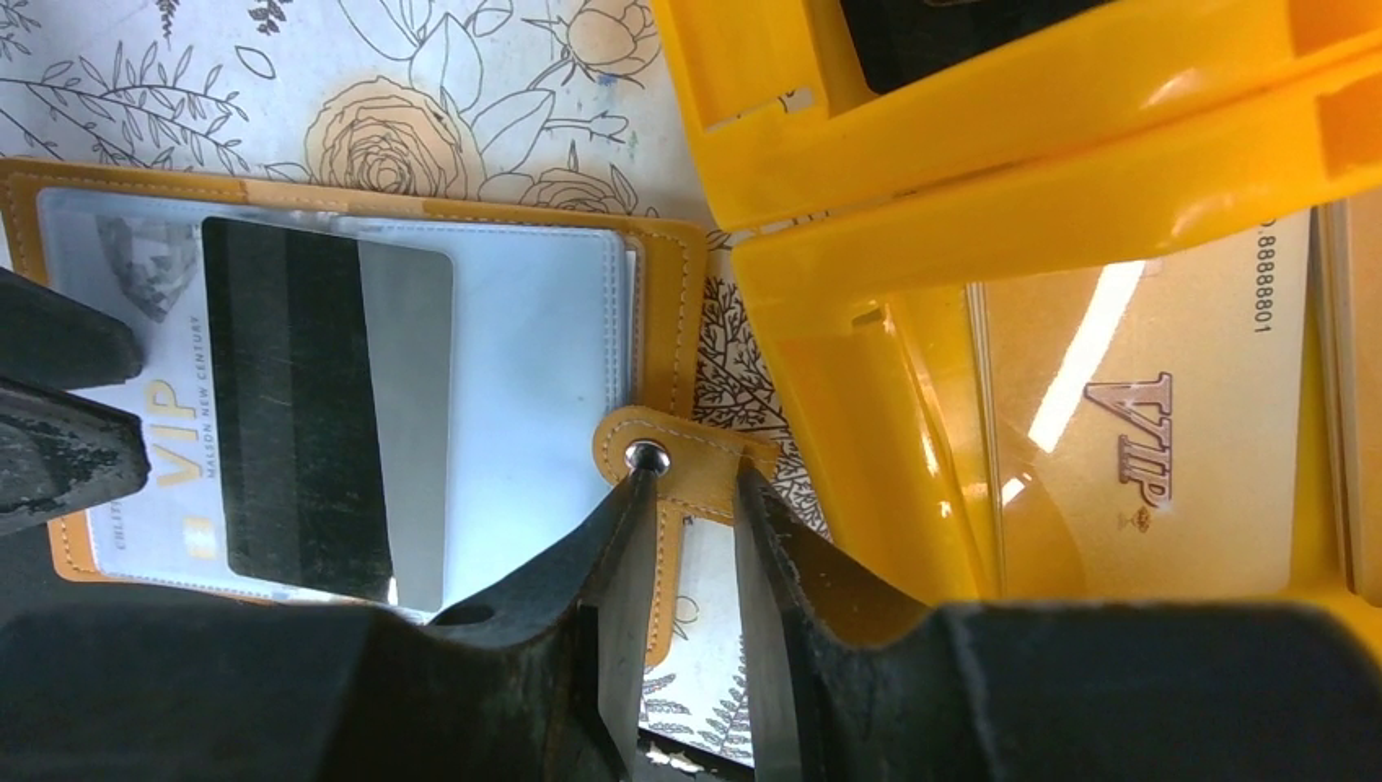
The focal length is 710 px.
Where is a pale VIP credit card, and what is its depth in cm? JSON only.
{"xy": [1144, 349], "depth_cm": 13.2}
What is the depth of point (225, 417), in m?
0.16
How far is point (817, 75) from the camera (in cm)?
9.0
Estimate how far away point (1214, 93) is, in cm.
5.5
